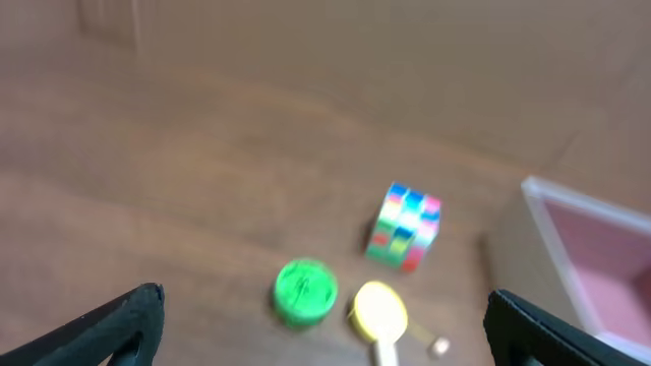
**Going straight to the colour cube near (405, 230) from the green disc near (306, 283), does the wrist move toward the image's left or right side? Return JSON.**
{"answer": "right"}

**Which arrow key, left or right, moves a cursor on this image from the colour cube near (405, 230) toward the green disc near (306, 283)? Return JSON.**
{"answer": "left"}

